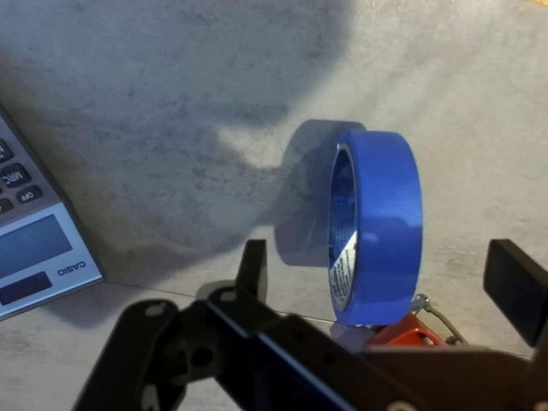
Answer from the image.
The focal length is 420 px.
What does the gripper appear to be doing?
Reaching for a roll of tape

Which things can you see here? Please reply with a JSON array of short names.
["roll of blue tape", "Casio calculator", "black gripper", "red object with a metal clip", "grey surface"]

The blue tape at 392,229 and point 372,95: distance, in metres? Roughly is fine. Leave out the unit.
0.10

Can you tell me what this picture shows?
A black gripper is positioned over a grey surface where a roll of blue tape stands on its edge, with a Casio calculator at the left and a red object with a metal clip partly hidden behind the gripper.

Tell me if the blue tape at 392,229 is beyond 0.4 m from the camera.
no

